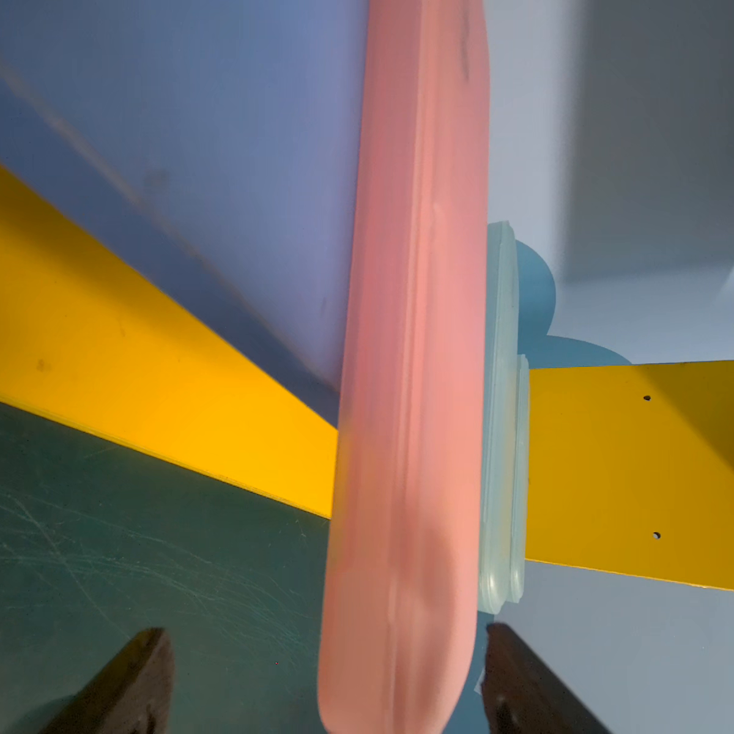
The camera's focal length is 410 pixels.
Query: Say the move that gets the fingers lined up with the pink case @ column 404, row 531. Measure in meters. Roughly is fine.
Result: Right by 0.01 meters, up by 0.03 meters.
